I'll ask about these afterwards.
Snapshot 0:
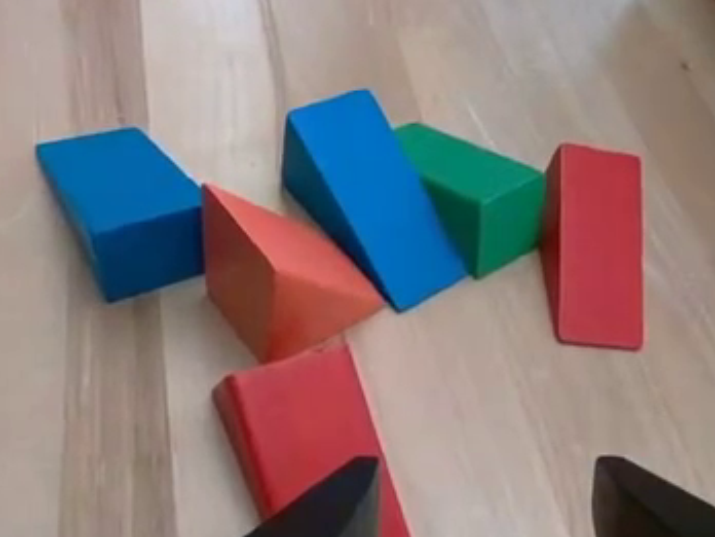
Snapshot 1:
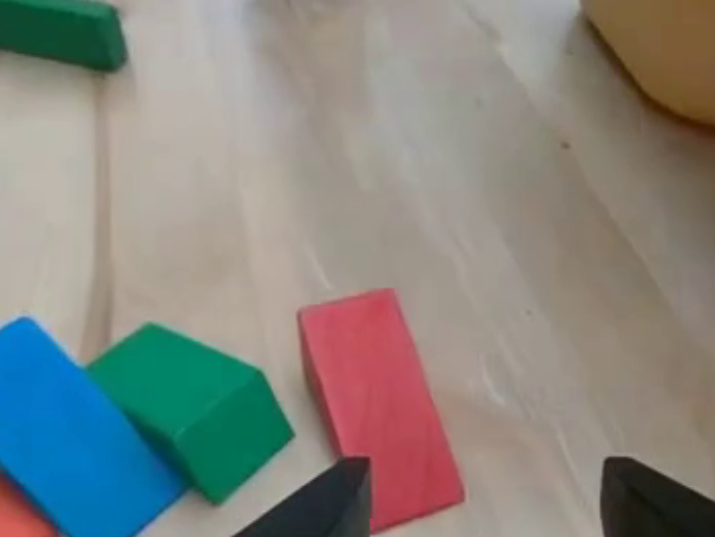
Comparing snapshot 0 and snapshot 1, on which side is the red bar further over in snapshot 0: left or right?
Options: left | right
right
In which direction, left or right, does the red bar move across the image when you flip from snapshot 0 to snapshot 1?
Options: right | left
left
